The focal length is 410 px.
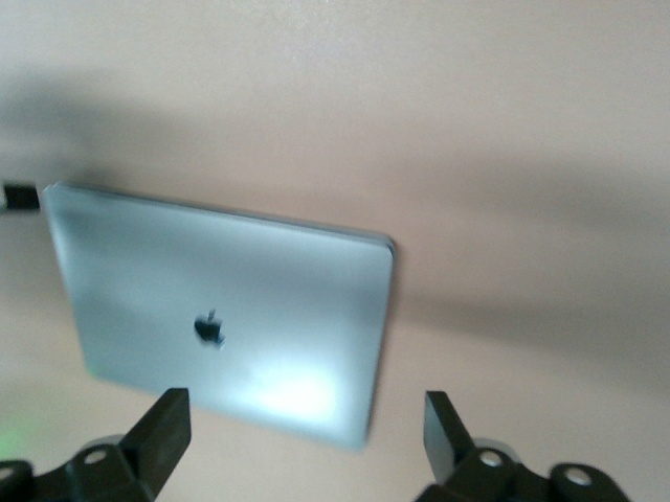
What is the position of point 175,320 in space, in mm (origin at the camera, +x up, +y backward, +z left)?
(-61, -363, 146)

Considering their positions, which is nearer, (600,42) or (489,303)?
(600,42)

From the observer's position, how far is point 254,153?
298 millimetres

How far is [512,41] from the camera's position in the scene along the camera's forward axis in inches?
9.26

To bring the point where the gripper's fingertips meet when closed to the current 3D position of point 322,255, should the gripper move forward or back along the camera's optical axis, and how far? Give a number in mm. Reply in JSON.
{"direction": "forward", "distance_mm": 141}

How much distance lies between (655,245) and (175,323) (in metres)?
0.372

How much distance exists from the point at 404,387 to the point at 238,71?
0.276 meters

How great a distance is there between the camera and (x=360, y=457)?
376 millimetres

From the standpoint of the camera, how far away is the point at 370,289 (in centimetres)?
30.6

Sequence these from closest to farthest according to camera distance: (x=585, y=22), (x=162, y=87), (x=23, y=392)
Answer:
(x=585, y=22) < (x=162, y=87) < (x=23, y=392)

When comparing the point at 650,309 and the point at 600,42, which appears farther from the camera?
the point at 650,309

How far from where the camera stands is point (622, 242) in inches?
10.19

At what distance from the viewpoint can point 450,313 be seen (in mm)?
304

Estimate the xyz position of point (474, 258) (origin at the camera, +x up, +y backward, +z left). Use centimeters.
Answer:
(-0.4, -28.6, -9.7)

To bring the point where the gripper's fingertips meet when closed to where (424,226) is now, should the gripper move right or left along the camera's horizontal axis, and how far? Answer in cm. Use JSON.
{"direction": "right", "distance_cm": 7.2}

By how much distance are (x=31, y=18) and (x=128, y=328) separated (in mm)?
264

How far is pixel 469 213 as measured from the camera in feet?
0.905

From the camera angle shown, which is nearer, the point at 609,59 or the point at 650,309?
the point at 609,59

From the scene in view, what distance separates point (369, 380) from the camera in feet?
1.102

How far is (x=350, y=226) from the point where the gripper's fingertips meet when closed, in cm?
15.8

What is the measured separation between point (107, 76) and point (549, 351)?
1.281 ft

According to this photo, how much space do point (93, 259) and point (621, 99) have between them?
420mm

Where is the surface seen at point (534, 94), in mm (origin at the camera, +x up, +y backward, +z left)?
(95, -242, -118)

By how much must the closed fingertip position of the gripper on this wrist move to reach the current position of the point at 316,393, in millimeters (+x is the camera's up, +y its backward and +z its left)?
(-64, -190, 7)

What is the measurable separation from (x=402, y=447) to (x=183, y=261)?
0.825 feet

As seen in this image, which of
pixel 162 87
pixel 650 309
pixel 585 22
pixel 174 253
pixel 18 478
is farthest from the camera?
pixel 174 253

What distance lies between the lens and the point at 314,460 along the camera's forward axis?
39.3 centimetres
